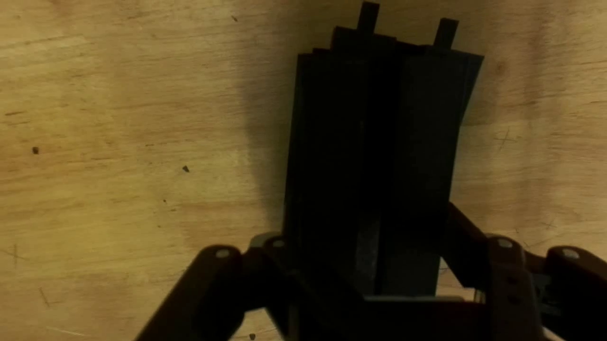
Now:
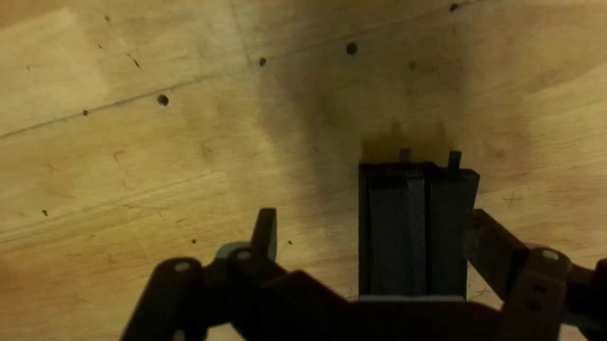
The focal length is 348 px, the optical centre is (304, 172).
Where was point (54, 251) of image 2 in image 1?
out of view
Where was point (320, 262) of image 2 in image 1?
[230, 204]
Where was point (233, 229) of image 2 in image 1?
[99, 138]
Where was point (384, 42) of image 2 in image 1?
out of view
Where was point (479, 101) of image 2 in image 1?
out of view
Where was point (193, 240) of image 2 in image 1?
[35, 149]
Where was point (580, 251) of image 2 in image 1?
[577, 224]
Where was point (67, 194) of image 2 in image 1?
out of view
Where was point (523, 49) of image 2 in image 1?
out of view
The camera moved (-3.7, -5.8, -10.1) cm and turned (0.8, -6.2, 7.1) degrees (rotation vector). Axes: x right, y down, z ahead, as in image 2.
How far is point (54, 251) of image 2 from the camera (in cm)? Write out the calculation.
Same point in image 1: out of view, so can't triangulate
Estimated depth ≈ 34.9 cm
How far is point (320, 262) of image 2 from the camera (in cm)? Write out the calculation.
Same point in image 1: (230, 204)
Lens distortion: small
Without the rotation = (230, 204) rotated by (-0.8, 6.2, -7.1) degrees = (273, 215)
Parallax in x = 273 − 320 = -47 px
Pixels from centre = 273 − 304 = -31 px
Depth = (focal length × move right − pixels from centre × move ahead) / parallax = (348 × (-3.7) − (-31) × (-10.1)) / (-47) = (-1287.6 − 313.1) / (-47) = -1600.7 / (-47) = 34.1 cm
